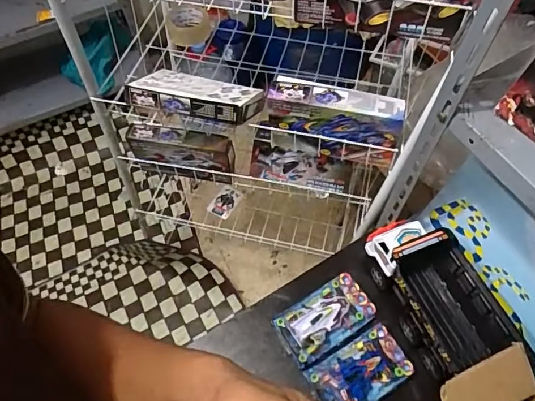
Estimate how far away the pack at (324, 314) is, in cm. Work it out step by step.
Endpoints: (285, 346), (366, 293)
Physical span: about 17.7 cm
Span in the image = sqrt((366 - 285)^2 + (346 - 293)^2) = 97 px
Focal length: about 440 px
Distance from the camera = focal length * physical span / span in the image = 440 * 17.7 / 97 = 80.3 cm
